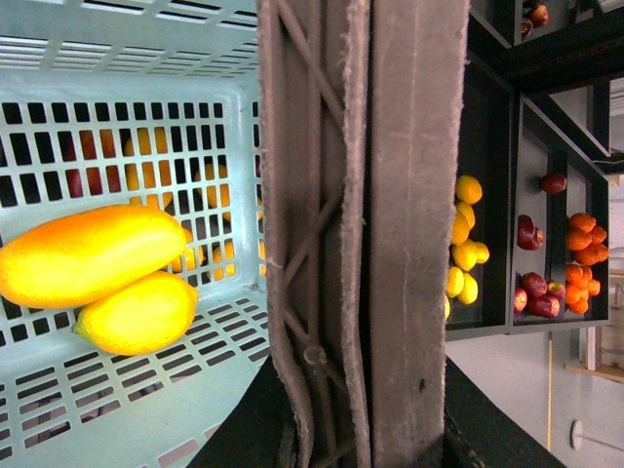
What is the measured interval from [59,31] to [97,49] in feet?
0.117

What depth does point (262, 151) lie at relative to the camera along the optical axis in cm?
7.1

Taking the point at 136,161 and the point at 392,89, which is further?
the point at 136,161

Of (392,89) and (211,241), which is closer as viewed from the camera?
(392,89)

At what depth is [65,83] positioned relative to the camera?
26.1 cm

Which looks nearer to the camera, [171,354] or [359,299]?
[359,299]

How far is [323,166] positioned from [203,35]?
185mm

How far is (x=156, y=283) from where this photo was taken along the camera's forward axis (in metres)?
0.283

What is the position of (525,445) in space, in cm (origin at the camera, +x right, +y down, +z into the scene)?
(3.6, 3.4, 6.4)

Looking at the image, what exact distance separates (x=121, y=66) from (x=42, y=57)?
50 millimetres

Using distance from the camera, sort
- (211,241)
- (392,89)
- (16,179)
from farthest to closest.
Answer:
(211,241) → (16,179) → (392,89)

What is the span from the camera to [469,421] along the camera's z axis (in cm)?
7.0

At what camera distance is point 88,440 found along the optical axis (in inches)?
9.05

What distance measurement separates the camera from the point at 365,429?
0.068m

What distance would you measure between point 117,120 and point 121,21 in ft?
0.384

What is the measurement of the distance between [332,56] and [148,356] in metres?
0.284

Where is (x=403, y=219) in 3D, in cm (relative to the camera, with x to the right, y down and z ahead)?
(1.6, -0.3, 6.9)

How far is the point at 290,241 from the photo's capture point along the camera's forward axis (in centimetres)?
7.5

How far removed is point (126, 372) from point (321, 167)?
0.268m

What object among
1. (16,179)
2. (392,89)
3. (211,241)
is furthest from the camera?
(211,241)

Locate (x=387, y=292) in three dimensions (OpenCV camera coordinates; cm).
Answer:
(1.4, 1.0, 7.0)

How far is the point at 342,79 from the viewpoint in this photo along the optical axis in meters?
0.068

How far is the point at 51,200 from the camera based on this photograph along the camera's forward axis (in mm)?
271
